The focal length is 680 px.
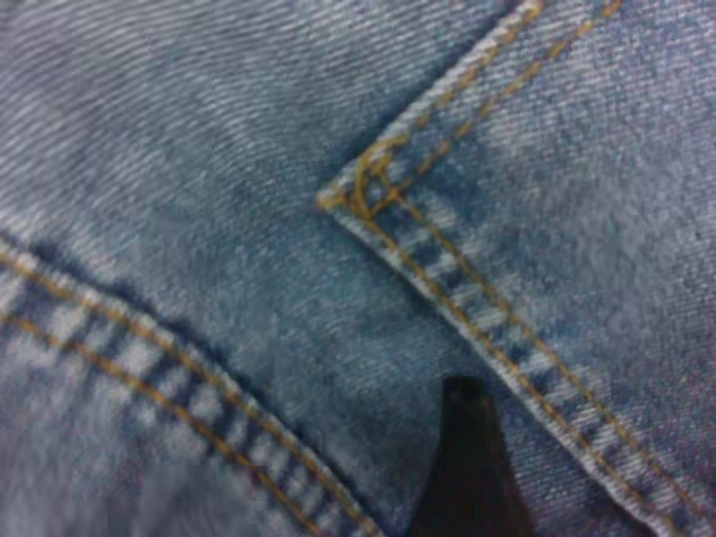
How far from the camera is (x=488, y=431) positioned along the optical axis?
0.105 meters

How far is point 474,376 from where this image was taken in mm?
125

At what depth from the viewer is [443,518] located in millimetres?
82

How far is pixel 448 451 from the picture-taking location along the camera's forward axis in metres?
0.099

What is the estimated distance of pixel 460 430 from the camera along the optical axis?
0.104m

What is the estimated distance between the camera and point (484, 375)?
12.5cm

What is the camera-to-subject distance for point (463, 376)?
0.125m

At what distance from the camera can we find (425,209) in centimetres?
12.2

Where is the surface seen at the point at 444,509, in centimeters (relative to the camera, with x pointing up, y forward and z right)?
(-2.8, 8.4, 1.0)

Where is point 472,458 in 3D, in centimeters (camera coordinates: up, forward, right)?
(-2.5, 9.7, 1.5)

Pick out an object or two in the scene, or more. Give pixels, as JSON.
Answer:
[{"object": "pocket", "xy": [582, 224]}]
